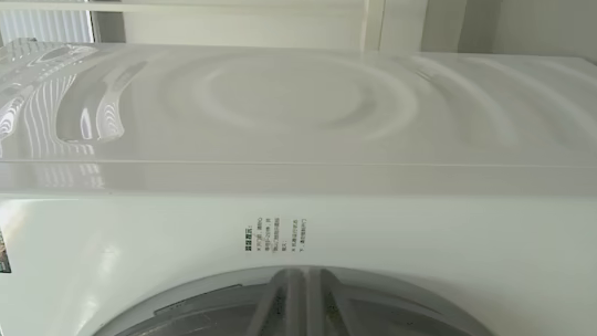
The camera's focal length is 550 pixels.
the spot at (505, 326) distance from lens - 449 millimetres
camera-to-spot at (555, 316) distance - 447 millimetres
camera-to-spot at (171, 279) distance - 410 millimetres
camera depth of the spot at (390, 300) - 391 millimetres
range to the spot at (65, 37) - 1134 millimetres
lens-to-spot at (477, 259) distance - 418 millimetres
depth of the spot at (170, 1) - 1127 millimetres
